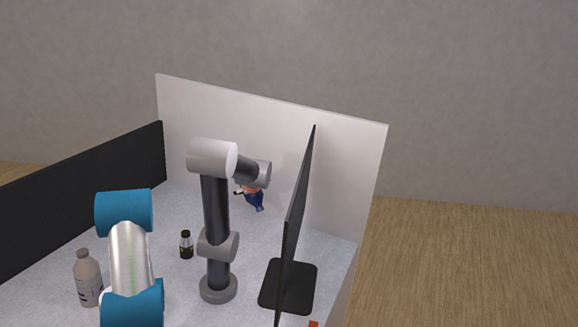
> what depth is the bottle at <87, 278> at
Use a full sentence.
The camera depth at the bottle at <87, 278> is 0.99 metres.
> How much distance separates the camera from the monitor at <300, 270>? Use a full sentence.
The camera sees the monitor at <300, 270> at a depth of 1.23 metres.
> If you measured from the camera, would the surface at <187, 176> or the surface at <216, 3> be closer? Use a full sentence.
Of the two, the surface at <187, 176> and the surface at <216, 3>, the one nearest the camera is the surface at <187, 176>.
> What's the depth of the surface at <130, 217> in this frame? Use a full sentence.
The surface at <130, 217> sits 0.60 metres from the camera.
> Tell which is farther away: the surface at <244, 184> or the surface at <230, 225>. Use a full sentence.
Of the surface at <244, 184> and the surface at <230, 225>, the one sitting further away is the surface at <230, 225>.
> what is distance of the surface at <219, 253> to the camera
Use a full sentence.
From the lens, the surface at <219, 253> is about 1.01 metres away.
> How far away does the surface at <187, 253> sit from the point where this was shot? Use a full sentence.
The camera is separated from the surface at <187, 253> by 1.21 metres.
